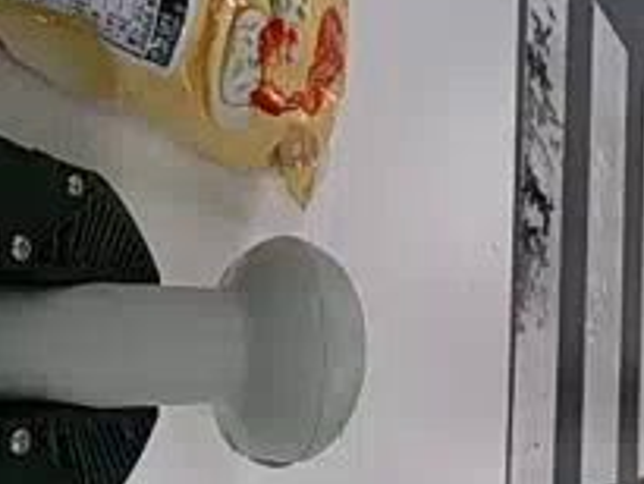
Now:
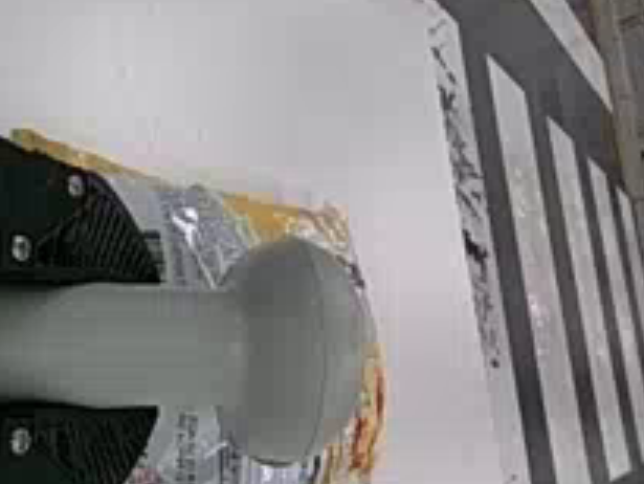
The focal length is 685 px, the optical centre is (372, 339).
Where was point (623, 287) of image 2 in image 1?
out of view
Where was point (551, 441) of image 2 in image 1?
[583, 423]
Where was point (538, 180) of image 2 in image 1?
[624, 149]
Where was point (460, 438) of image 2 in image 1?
[463, 257]
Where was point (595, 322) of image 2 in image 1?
out of view
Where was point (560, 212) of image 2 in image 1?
[641, 188]
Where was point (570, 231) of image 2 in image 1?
out of view
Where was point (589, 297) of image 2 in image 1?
out of view
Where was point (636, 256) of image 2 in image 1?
out of view
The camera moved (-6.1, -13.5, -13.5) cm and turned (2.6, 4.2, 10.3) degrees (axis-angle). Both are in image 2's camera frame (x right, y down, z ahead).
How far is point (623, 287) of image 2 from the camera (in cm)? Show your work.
In image 1: out of view, so can't triangulate
Depth ≈ 521.3 cm
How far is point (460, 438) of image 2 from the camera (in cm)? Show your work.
In image 1: (463, 257)
Lens distortion: small
With the camera's turn undone = (463, 257) rotated by (-2.6, -4.2, -10.3) degrees = (399, 278)
Shift in y = 278 − 438 = -160 px
Pixels from centre = 278 − 339 = -61 px
Depth = (focal length × move down − pixels from centre × move ahead) / shift = (685 × (-13.5) − (-61) × (-13.5)) / (-160) = (-9247.5 − 823.5) / (-160) = -10071 / (-160) = 62.9 cm
